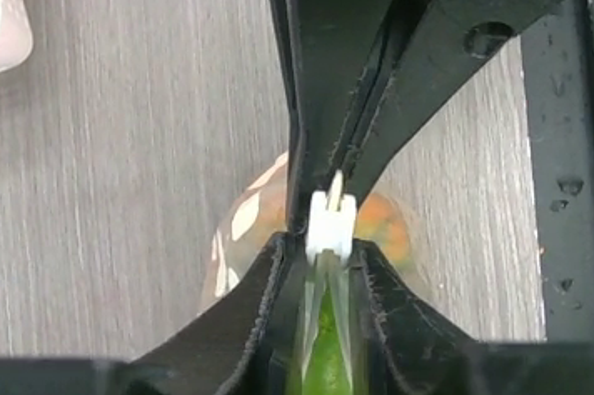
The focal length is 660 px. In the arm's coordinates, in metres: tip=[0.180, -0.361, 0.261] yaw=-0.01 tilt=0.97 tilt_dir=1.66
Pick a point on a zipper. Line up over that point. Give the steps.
Zipper: at (331, 224)
Spot straight below the gripper: (325, 250)
Error right in the picture: about 0.001 m
Error up in the picture: about 0.006 m
Picture right, in the arm's axes = (cos(yaw), sin(yaw)) = (cos(-0.01), sin(-0.01)) = (1.000, -0.010)
Picture up, in the arm's axes = (-sin(yaw), cos(yaw)) = (0.010, 1.000)
Move = error right * picture right + error up * picture up = 0.001 * (1.000, -0.010) + 0.006 * (0.010, 1.000) = (0.001, 0.006) m
New position = tip + move = (0.180, -0.361) + (0.001, 0.006) = (0.181, -0.355) m
Length of the move = sqrt(0.001^2 + 0.006^2) = 0.006 m
Lined up before moving (within 0.02 m)? 0.006 < 0.02, so yes
